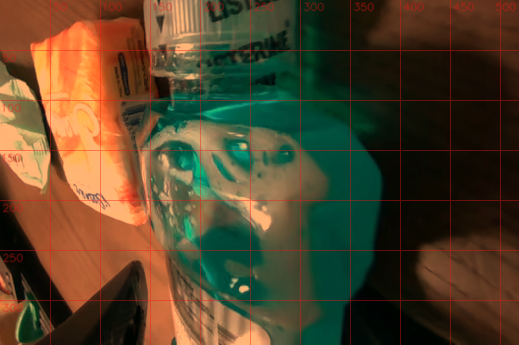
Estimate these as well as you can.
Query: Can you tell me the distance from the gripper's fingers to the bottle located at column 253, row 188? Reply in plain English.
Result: The straight-line distance between the gripper tips and the bottle located at column 253, row 188 is 4.8 cm.
